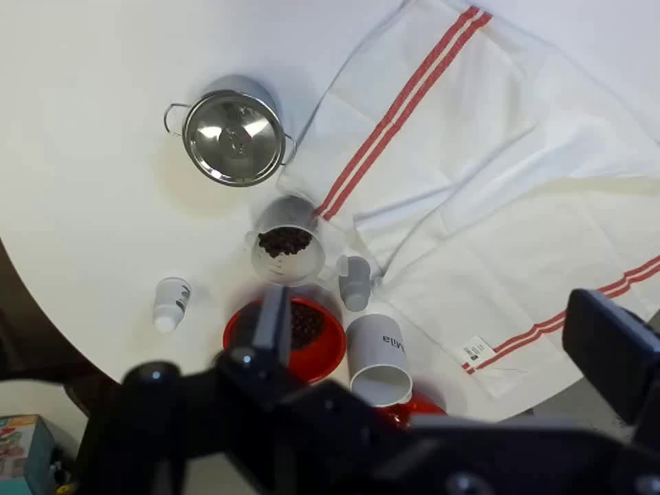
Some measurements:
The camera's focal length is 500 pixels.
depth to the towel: 27 inches
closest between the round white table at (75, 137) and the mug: the round white table
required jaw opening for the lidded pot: 4 inches
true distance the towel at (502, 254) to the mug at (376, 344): 8 inches
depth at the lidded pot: 20 inches
